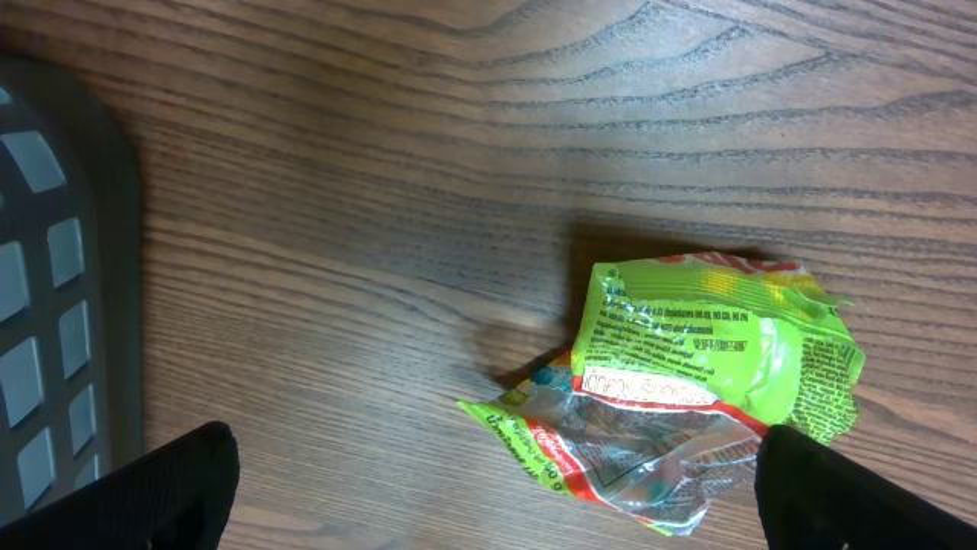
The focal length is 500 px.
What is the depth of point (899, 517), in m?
0.063
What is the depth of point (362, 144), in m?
0.194
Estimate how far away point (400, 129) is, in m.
0.190
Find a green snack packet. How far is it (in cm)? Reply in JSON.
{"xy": [702, 381], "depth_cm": 16.8}
